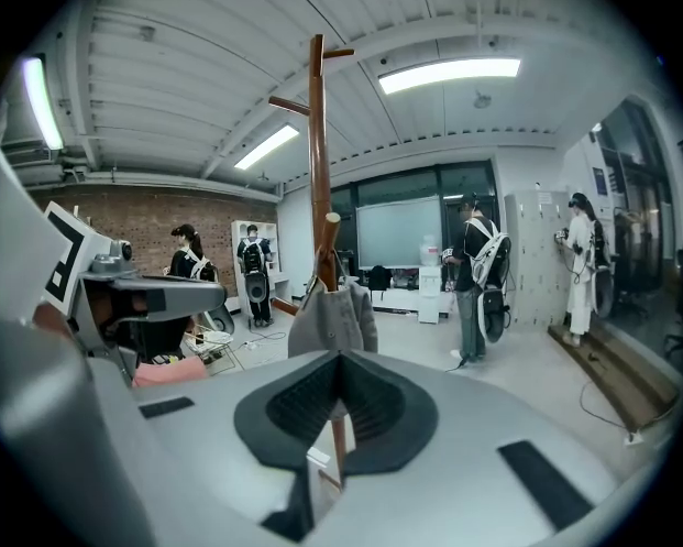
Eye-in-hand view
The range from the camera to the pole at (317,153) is 0.23 meters.
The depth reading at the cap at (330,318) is 0.19 meters.
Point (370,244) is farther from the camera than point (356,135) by 1.14 meters.
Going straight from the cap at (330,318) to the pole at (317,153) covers 0.25 meters.
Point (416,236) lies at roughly 2.61 meters from the camera.
